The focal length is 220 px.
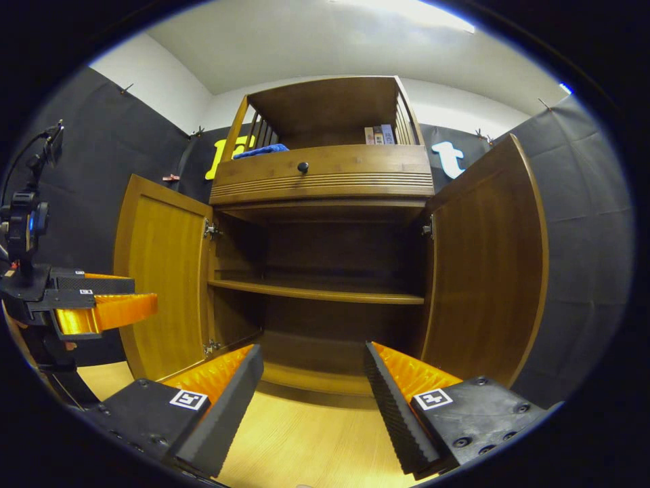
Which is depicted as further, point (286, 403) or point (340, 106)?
point (340, 106)

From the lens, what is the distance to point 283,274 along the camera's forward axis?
0.793m

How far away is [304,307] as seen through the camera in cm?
79.2

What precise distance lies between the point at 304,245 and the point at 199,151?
97.3cm

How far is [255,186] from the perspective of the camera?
496 mm

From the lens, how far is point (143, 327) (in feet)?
0.953

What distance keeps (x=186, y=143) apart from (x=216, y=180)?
37.23 inches

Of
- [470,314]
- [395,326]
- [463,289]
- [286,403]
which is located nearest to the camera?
[470,314]

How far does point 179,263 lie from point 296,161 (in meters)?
0.387

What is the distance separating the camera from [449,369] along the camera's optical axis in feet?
0.810

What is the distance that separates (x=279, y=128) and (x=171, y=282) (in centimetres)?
92.7

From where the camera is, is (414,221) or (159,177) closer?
(414,221)

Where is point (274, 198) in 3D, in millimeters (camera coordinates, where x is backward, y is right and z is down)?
(-481, -115, -120)

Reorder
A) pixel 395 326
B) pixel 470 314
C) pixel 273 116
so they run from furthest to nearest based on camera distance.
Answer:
1. pixel 273 116
2. pixel 395 326
3. pixel 470 314

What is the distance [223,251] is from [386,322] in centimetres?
62.4

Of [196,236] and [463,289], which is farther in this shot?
[196,236]

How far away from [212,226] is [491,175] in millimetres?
590

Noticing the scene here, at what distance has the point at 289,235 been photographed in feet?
2.672

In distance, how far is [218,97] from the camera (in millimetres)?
1733

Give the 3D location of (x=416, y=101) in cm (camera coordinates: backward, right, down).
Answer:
(-121.7, 72.2, -123.9)

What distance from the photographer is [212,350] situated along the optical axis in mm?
481

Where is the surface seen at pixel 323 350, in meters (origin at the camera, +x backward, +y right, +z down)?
(-0.684, -0.001, 0.427)

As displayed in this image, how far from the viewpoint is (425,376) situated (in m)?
0.084
